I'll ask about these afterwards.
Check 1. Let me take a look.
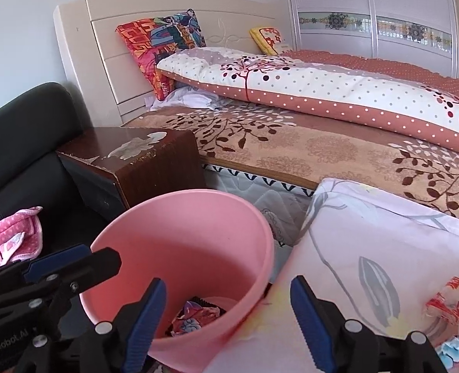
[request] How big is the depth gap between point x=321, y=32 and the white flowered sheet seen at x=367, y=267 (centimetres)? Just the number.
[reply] 180.2
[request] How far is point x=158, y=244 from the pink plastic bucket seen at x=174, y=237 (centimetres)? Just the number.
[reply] 2.7
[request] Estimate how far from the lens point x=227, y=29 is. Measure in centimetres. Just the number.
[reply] 124.5
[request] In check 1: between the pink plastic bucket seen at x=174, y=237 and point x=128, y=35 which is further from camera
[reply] point x=128, y=35
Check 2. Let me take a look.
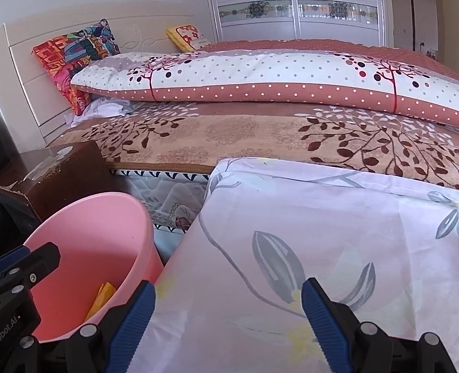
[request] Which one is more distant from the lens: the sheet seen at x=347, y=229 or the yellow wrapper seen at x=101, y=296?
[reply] yellow wrapper
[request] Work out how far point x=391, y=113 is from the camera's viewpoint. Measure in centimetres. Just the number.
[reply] 44.1
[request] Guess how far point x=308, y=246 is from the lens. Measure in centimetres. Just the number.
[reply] 22.4
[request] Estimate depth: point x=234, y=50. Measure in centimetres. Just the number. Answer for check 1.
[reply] 83.5
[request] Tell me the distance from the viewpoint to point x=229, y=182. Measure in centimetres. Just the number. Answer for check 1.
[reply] 52.2
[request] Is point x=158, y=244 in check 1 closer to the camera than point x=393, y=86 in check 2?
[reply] yes
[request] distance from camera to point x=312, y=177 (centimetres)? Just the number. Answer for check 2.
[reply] 30.4
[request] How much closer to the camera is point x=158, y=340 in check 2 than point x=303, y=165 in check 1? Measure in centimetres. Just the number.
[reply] 25.5
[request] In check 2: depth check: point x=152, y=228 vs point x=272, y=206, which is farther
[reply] point x=272, y=206
